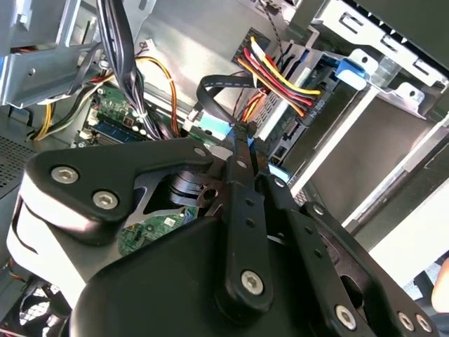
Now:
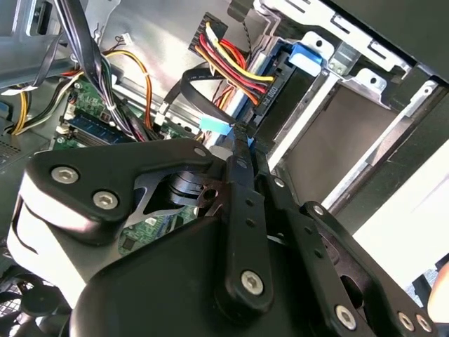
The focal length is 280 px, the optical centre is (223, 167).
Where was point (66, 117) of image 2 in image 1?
[91, 123]
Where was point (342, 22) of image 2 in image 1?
[390, 42]
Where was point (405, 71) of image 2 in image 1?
[445, 86]
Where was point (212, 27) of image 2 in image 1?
[257, 41]
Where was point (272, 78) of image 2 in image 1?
[319, 92]
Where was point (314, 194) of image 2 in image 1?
[340, 195]
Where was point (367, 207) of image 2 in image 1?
[402, 210]
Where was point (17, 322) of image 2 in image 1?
[47, 324]
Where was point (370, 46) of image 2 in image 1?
[414, 64]
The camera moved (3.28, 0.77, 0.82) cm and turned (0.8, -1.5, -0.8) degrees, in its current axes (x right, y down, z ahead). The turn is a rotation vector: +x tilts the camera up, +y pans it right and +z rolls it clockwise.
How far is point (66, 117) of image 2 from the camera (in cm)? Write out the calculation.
Same point in image 1: (91, 123)
Lens distortion: small
With the camera's turn undone = (91, 123) rotated by (-0.8, 1.5, 0.8) degrees = (101, 126)
Shift in x = 101 − 66 = 35 px
Pixels from centre = 101 − 223 = -122 px
Depth = (focal length × move right − pixels from centre × move ahead) ÷ shift = (280 × 3.28 − (-122) × 0.82) ÷ 35 = (918.4 − (-100.04)) ÷ 35 = 1018.44 ÷ 35 = 29.1 cm
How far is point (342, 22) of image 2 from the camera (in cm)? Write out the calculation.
Same point in image 1: (390, 42)
Lens distortion: small
With the camera's turn undone = (390, 42) rotated by (-0.8, 1.5, 0.8) degrees = (401, 47)
Shift in x = 401 − 342 = 59 px
Pixels from centre = 401 − 223 = 178 px
Depth = (focal length × move right − pixels from centre × move ahead) ÷ shift = (280 × 3.28 − 178 × 0.82) ÷ 59 = (918.4 − 145.96) ÷ 59 = 772.44 ÷ 59 = 13.1 cm
